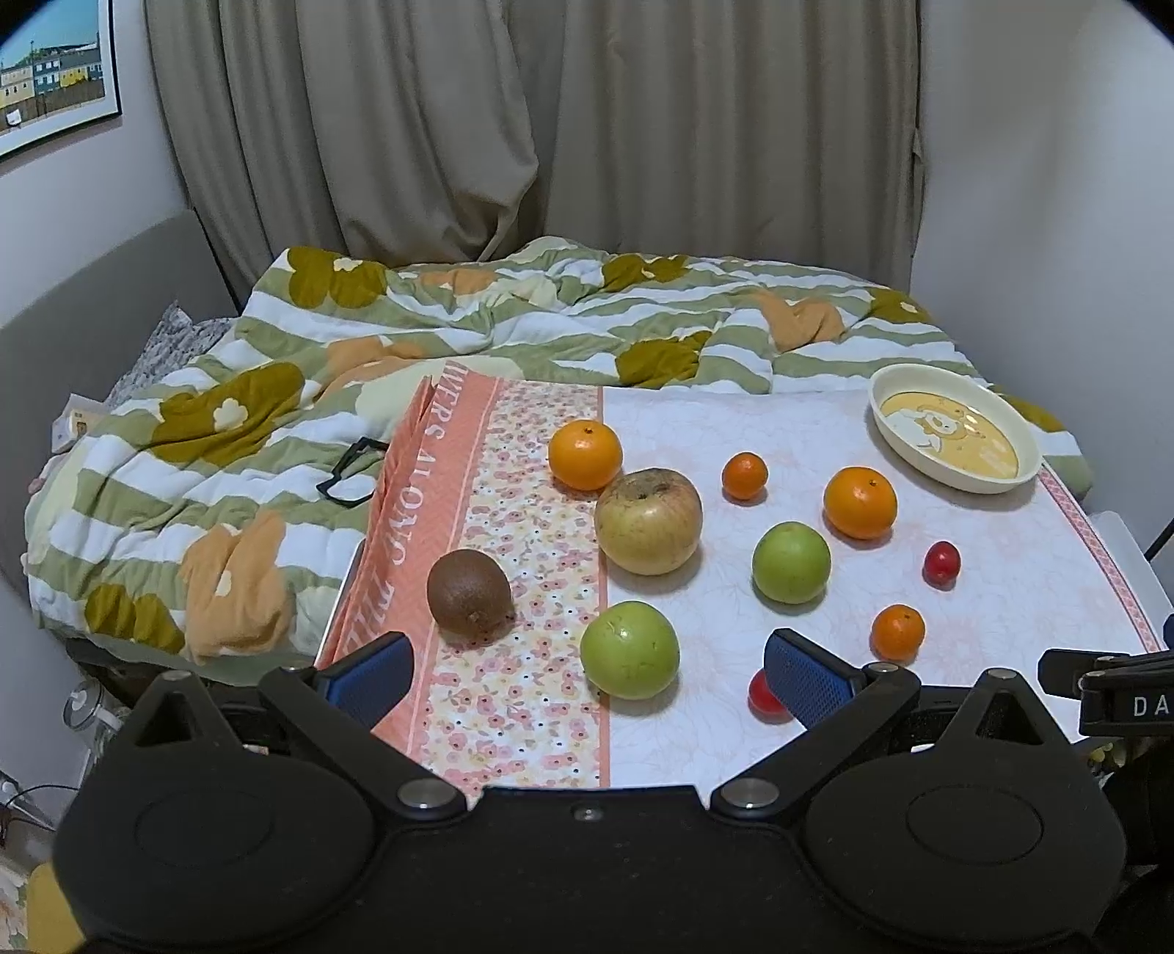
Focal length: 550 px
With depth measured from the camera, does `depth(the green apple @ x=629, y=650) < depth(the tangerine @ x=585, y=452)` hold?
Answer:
yes
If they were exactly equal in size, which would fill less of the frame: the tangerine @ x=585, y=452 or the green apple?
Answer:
the tangerine
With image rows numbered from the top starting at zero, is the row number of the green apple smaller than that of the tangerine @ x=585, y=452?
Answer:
no
